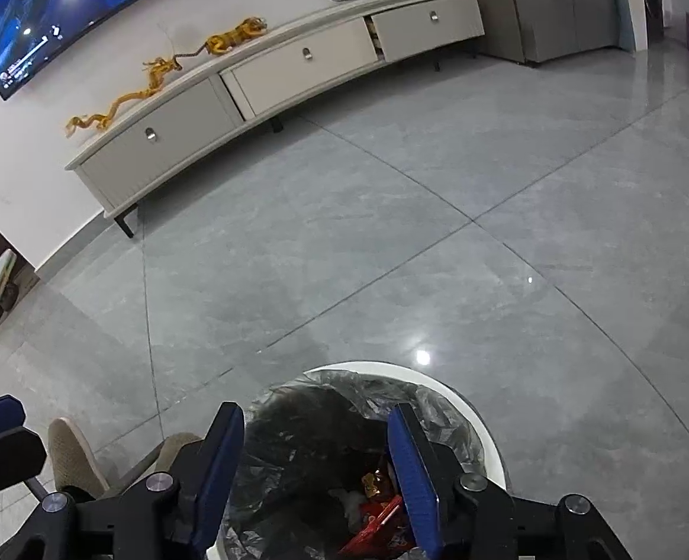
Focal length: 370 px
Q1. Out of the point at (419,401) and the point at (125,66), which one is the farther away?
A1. The point at (125,66)

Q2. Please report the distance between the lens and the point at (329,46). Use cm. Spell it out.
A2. One hundred seventeen centimetres

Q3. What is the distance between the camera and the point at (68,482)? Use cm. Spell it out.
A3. Forty-six centimetres

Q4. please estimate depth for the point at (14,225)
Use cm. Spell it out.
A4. One hundred sixteen centimetres

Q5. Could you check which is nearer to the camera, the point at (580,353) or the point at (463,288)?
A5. The point at (580,353)

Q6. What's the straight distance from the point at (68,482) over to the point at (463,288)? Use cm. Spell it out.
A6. Eighty-four centimetres

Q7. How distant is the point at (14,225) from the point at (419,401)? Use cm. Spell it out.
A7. One hundred eighty-five centimetres

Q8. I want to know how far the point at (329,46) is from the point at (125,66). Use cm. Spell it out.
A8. Eighty centimetres

